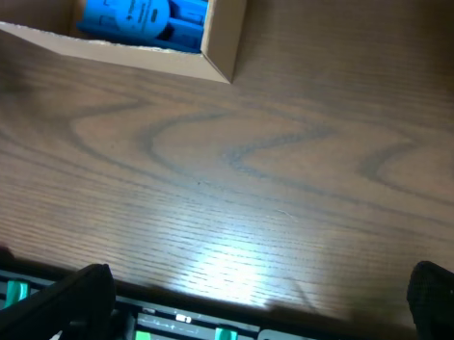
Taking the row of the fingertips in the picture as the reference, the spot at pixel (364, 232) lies above it.
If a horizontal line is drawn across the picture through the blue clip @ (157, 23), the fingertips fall below it.
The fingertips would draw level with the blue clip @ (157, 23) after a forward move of 10 inches.
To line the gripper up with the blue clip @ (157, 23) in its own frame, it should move 4 inches to the left and 3 inches up.
